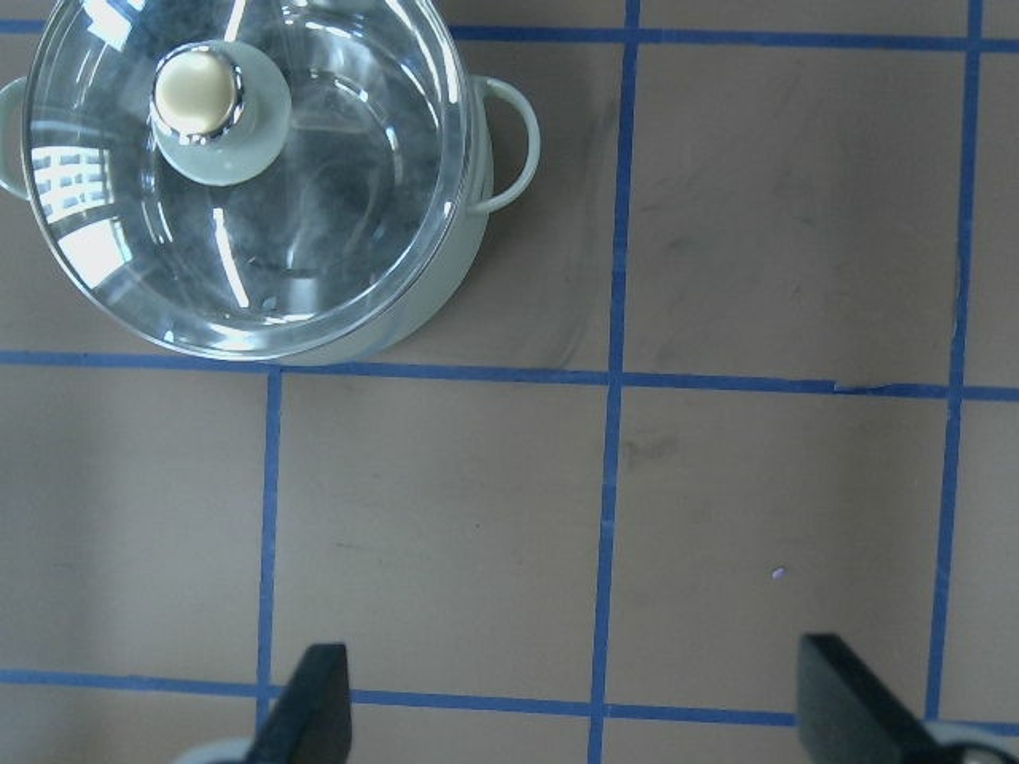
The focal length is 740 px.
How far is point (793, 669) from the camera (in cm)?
52.4
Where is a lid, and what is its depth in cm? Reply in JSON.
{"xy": [249, 163], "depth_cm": 35.6}
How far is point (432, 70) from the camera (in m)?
0.39
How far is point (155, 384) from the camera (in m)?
0.53
